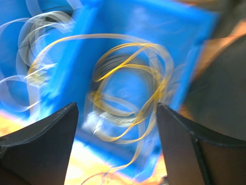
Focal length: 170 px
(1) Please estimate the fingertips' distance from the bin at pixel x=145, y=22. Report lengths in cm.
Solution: about 16.6 cm
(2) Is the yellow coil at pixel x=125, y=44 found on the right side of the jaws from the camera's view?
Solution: yes
